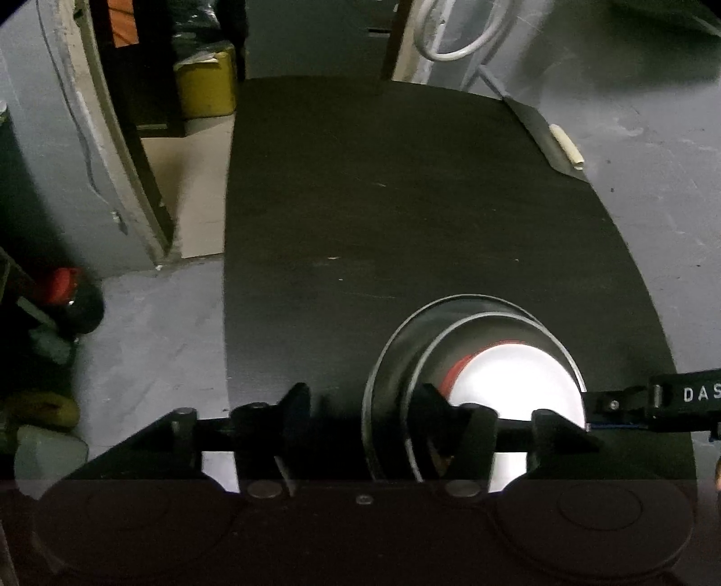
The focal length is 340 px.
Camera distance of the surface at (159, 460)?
6.2 centimeters
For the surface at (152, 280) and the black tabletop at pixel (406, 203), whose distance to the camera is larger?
the surface at (152, 280)
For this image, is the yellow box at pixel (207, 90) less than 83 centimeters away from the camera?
no
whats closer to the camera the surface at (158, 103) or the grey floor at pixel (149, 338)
the grey floor at pixel (149, 338)
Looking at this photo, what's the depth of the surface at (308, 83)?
36.7 centimeters
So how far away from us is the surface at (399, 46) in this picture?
60.0 centimeters
